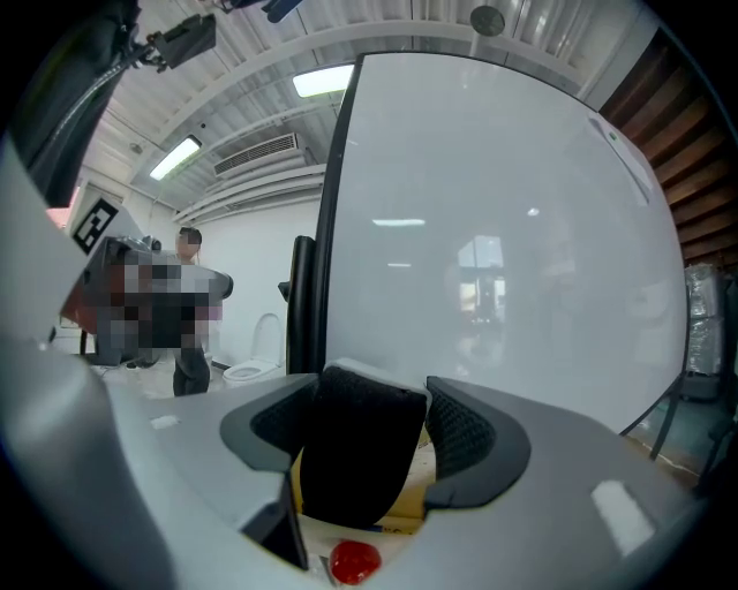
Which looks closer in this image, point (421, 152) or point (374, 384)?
point (374, 384)

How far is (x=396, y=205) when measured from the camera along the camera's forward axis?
0.17 metres

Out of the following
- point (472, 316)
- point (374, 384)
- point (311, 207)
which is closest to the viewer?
point (374, 384)

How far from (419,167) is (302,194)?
2.81 meters

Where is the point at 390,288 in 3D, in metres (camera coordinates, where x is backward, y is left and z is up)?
(-0.164, -0.019, 0.004)

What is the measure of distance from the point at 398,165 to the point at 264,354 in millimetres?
2468

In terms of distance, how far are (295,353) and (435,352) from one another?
0.14 m

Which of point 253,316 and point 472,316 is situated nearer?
point 472,316

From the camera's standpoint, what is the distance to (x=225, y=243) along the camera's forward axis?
2.58 metres

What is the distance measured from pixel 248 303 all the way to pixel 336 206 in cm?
274.5

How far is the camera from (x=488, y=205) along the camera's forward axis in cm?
15.9

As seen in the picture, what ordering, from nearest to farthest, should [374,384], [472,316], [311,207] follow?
[374,384], [472,316], [311,207]

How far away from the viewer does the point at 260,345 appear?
6.597ft

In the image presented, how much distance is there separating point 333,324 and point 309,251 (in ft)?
0.26

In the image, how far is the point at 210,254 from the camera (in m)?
2.61

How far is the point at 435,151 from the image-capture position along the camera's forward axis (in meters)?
0.17

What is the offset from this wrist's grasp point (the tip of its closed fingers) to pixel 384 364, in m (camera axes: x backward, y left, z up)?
(-0.052, -0.020, -0.016)

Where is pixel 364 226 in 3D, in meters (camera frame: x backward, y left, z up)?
(-0.171, 0.006, 0.068)

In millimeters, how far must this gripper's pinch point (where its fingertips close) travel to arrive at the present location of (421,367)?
76

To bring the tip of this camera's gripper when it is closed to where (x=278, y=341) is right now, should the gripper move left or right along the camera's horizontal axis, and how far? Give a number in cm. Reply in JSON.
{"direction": "left", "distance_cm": 113.9}

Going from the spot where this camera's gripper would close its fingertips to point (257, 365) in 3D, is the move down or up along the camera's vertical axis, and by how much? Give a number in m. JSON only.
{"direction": "down", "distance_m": 0.811}

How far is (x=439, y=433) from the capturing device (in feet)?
0.26

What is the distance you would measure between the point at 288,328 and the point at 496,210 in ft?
0.84

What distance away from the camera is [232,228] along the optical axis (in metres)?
2.60

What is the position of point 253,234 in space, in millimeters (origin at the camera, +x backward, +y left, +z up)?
(-2486, 1940, 963)

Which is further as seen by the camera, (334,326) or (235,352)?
(235,352)

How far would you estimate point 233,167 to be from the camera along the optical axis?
1.69m
